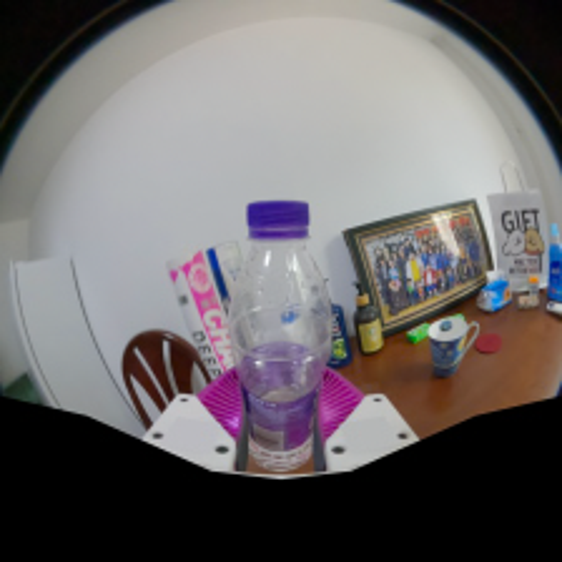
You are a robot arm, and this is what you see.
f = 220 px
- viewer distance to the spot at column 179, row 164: 26.1 inches
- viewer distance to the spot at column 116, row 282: 29.4 inches
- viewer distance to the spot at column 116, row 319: 30.5 inches
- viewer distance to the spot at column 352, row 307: 27.1 inches
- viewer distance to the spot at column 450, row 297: 22.8 inches
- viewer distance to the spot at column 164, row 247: 27.9 inches
